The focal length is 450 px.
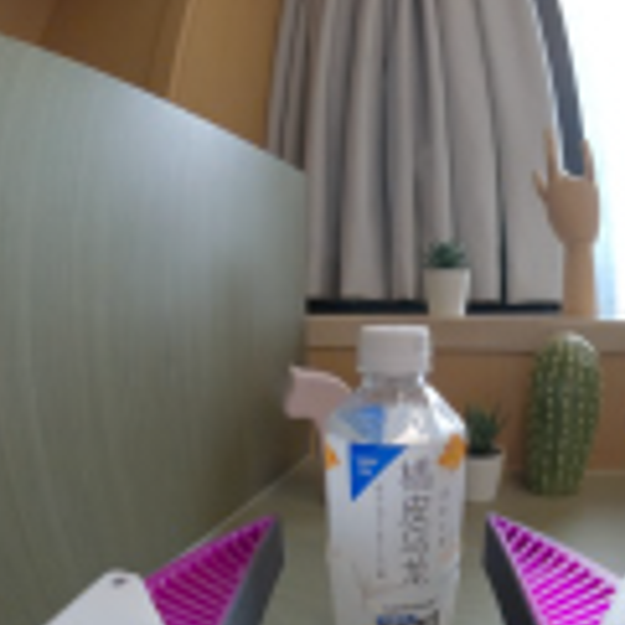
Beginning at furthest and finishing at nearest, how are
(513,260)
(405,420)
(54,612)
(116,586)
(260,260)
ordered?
1. (513,260)
2. (260,260)
3. (54,612)
4. (405,420)
5. (116,586)

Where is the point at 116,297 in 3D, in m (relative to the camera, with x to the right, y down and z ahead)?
(-0.147, -0.013, 0.315)

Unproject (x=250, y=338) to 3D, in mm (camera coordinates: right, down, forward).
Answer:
(-69, 28, 499)

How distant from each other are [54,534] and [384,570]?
0.22m

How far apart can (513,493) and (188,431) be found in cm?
36.9

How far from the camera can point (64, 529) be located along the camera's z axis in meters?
0.25

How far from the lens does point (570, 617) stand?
0.07 metres

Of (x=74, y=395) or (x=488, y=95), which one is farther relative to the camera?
(x=488, y=95)

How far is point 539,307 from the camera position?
2.675ft

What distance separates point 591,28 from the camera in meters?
0.94

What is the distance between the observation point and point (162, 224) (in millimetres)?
360

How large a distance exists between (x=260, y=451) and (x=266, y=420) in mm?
38

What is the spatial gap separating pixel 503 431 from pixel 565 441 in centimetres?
11.2

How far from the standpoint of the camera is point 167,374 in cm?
37.1

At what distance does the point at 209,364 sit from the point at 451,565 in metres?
0.31

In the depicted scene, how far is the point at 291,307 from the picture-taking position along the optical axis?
597 mm

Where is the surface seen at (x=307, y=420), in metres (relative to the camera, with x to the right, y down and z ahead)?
(-0.010, 0.155, 0.639)

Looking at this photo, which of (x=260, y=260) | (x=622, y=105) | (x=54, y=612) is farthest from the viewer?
(x=622, y=105)

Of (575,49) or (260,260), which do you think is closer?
(260,260)

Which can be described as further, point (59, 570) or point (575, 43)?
point (575, 43)

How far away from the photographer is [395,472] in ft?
0.54

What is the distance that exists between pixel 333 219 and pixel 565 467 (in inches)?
24.45

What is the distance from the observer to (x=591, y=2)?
92.9 cm
